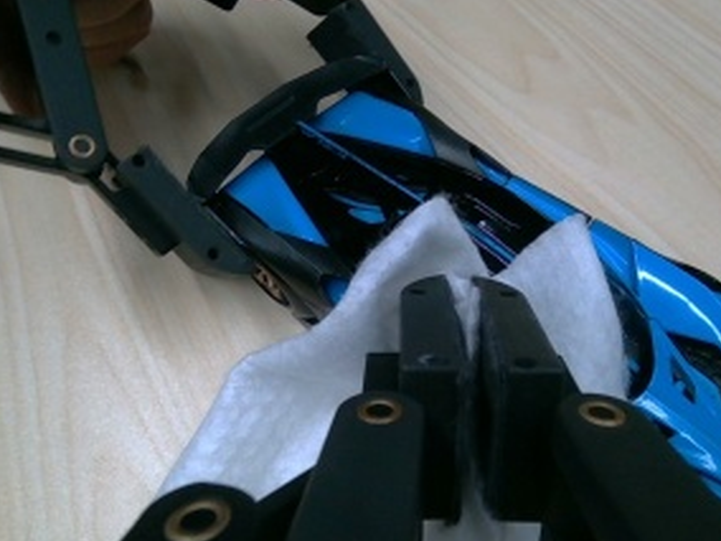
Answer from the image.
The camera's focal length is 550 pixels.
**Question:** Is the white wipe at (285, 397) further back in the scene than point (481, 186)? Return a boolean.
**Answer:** false

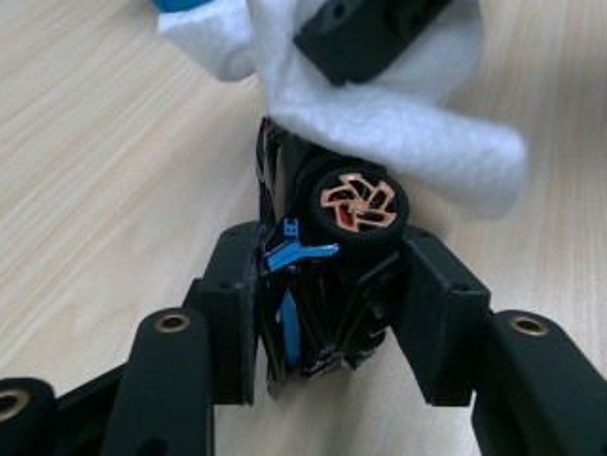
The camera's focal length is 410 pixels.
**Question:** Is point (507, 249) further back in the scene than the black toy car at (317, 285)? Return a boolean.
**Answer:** true

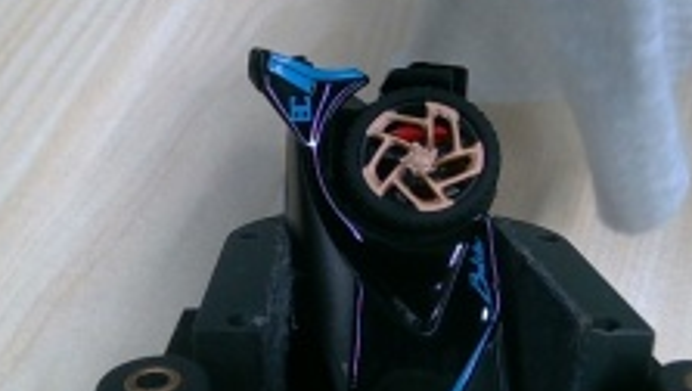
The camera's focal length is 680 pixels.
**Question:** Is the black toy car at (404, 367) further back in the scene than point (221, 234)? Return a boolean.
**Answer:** false

